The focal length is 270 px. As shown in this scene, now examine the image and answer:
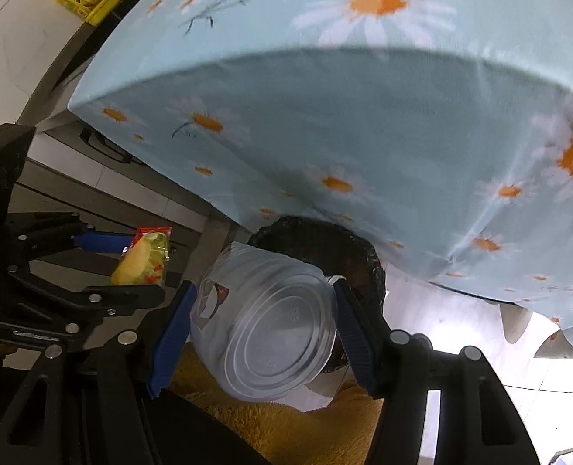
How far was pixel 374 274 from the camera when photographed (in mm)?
366

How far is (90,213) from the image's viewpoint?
66.7 cm

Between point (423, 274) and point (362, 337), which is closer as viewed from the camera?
point (362, 337)

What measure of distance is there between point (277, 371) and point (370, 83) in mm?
124

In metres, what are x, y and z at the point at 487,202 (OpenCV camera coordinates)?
(0.110, -0.014, 0.115)

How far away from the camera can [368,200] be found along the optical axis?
19.0 centimetres

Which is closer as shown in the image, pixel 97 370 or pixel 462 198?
pixel 97 370

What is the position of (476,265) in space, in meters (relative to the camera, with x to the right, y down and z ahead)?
(0.199, 0.036, 0.226)

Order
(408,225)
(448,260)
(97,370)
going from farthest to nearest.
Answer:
(448,260) → (408,225) → (97,370)

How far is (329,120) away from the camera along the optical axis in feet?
0.360

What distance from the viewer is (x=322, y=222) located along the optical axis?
398mm

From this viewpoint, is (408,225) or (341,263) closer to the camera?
(408,225)

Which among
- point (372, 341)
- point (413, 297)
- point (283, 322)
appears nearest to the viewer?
point (372, 341)

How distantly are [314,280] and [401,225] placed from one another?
129mm

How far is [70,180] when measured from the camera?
0.572 m

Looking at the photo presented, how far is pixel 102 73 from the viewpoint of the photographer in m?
0.155

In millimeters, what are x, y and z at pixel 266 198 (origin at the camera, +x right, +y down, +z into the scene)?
(-26, -45, 356)

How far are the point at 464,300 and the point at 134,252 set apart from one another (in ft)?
2.971

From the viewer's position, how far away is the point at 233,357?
109 millimetres

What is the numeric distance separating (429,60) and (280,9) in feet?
0.207

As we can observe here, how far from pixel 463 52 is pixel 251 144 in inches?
5.54

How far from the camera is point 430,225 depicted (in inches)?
7.28

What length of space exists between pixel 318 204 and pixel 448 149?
18.0 centimetres
